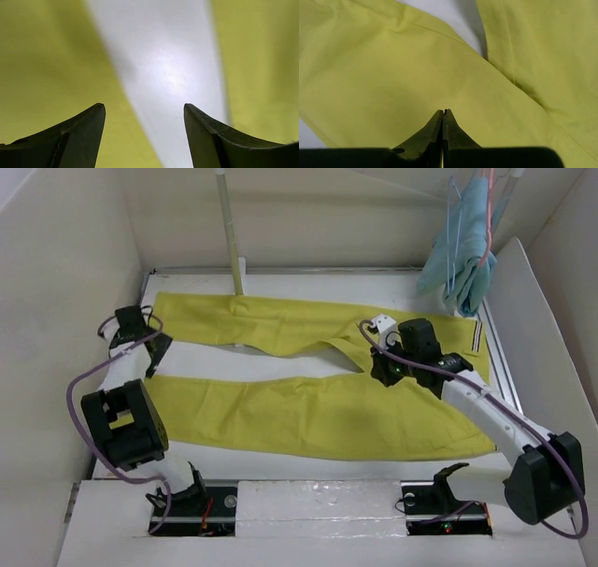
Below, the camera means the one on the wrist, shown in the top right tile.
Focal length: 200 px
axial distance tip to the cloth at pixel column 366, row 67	11.6 cm
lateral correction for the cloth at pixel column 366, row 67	Left by 11.2 cm
